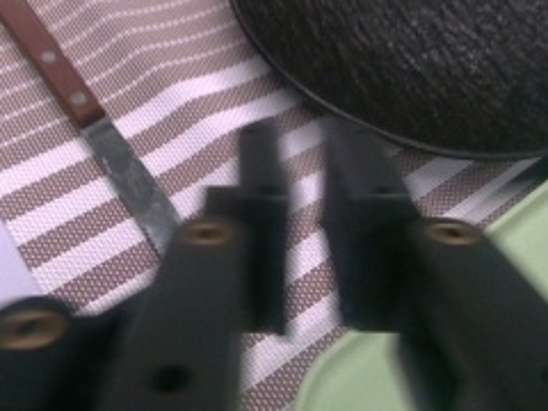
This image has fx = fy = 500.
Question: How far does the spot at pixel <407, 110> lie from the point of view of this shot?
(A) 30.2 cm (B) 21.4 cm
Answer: B

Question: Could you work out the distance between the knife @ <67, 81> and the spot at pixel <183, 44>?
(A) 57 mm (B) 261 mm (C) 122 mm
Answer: A

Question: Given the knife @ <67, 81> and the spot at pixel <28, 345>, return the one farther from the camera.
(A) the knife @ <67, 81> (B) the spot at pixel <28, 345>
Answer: A

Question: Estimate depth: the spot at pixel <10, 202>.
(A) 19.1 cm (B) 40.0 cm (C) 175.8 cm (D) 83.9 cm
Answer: A

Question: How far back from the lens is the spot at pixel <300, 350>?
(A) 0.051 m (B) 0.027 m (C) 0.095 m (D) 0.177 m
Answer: D

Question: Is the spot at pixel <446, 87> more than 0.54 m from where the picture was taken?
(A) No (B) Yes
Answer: A

